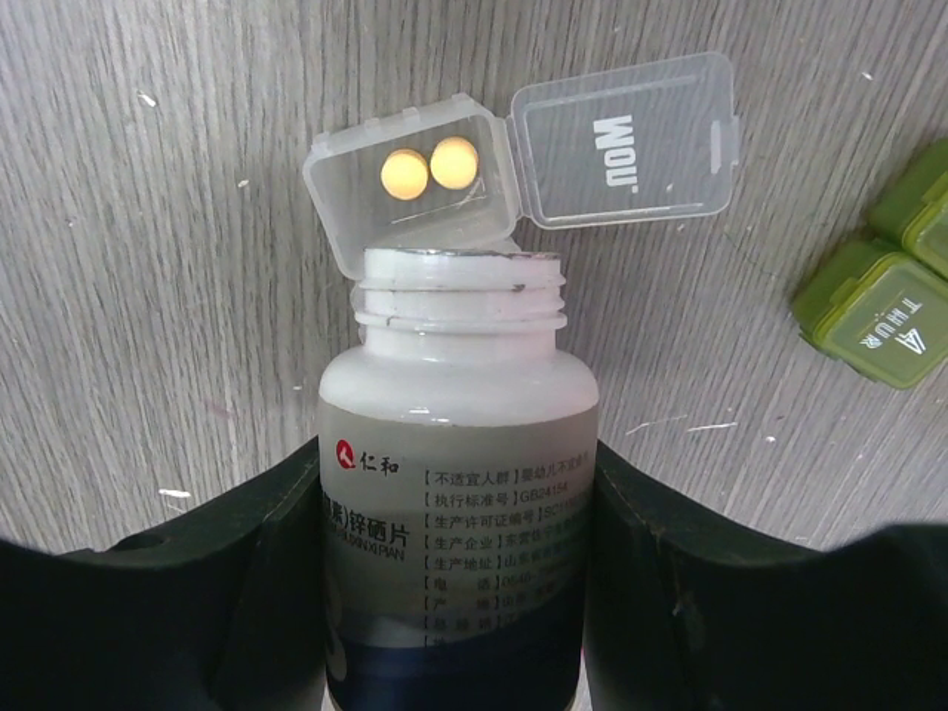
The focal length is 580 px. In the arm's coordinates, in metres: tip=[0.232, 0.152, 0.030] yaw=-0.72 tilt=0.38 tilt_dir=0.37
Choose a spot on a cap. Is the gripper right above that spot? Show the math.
Cap: pixel (633, 144)
Spot straight below the gripper: (457, 431)
Gap right in the picture ≈ 0.030 m
Gap up in the picture ≈ 0.072 m
Picture right, in the arm's axes = (cos(yaw), sin(yaw)) = (cos(-0.72), sin(-0.72)) = (0.752, -0.659)
Picture up, in the arm's axes = (-sin(yaw), cos(yaw)) = (0.659, 0.752)
Move = gap right * picture right + gap up * picture up = 0.030 * (0.752, -0.659) + 0.072 * (0.659, 0.752) = (0.070, 0.034) m
New position = tip + move = (0.232, 0.152) + (0.070, 0.034) = (0.302, 0.186) m
Distance to move = sqrt(0.070^2 + 0.034^2) = 0.078 m
Lined up (within 0.02 m)? 0.078 >= 0.02, so no
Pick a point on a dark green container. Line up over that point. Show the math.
Dark green container: pixel (874, 310)
Spot straight below the gripper: (457, 431)
Gap right in the picture ≈ 0.103 m
Gap up in the picture ≈ 0.029 m
Picture right, in the arm's axes = (cos(yaw), sin(yaw)) = (cos(-0.72), sin(-0.72)) = (0.752, -0.659)
Picture up, in the arm's axes = (-sin(yaw), cos(yaw)) = (0.659, 0.752)
Move = gap right * picture right + gap up * picture up = 0.103 * (0.752, -0.659) + 0.029 * (0.659, 0.752) = (0.097, -0.046) m
New position = tip + move = (0.232, 0.152) + (0.097, -0.046) = (0.329, 0.106) m
Distance to move = sqrt(0.097^2 + (-0.046)^2) = 0.107 m
Lined up before moving (within 0.02 m)? 0.107 >= 0.02, so no
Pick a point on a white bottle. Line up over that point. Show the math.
White bottle: pixel (459, 418)
Spot straight below the gripper: (457, 431)
Gap right in the picture ≈ -0.008 m
Gap up in the picture ≈ 0.041 m
Picture right, in the arm's axes = (cos(yaw), sin(yaw)) = (cos(-0.72), sin(-0.72)) = (0.752, -0.659)
Picture up, in the arm's axes = (-sin(yaw), cos(yaw)) = (0.659, 0.752)
Move = gap right * picture right + gap up * picture up = -0.008 * (0.752, -0.659) + 0.041 * (0.659, 0.752) = (0.021, 0.036) m
New position = tip + move = (0.232, 0.152) + (0.021, 0.036) = (0.253, 0.188) m
Distance to move = sqrt(0.021^2 + 0.036^2) = 0.042 m
Lined up before moving (within 0.02 m)? 0.042 >= 0.02, so no
